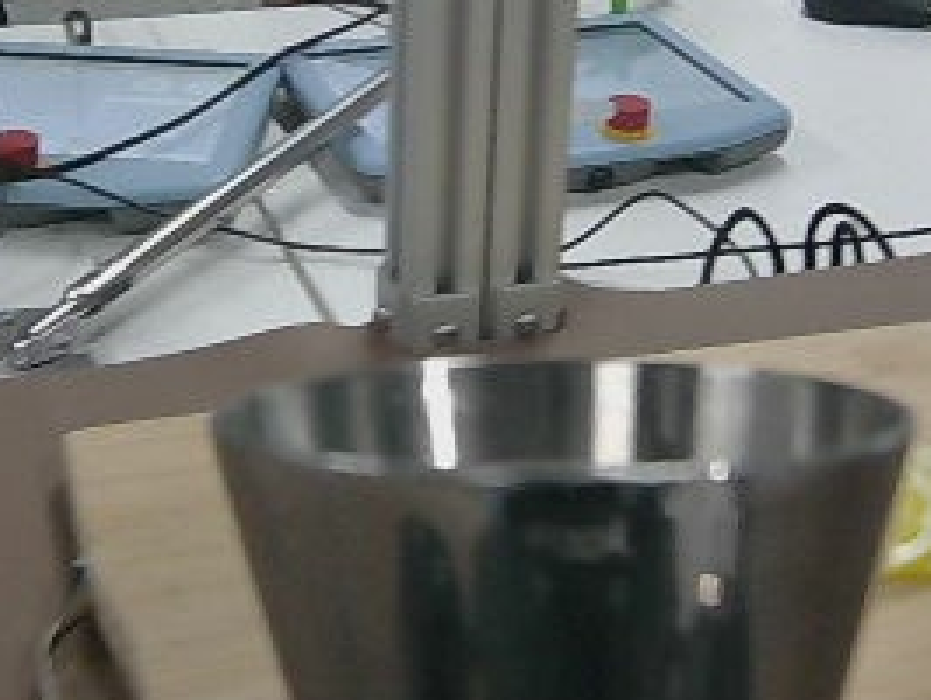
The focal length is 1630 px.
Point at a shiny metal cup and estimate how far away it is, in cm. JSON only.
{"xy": [565, 589], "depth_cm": 9.0}
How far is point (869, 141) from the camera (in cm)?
109.3
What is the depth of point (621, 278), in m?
0.886
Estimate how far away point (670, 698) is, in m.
0.092
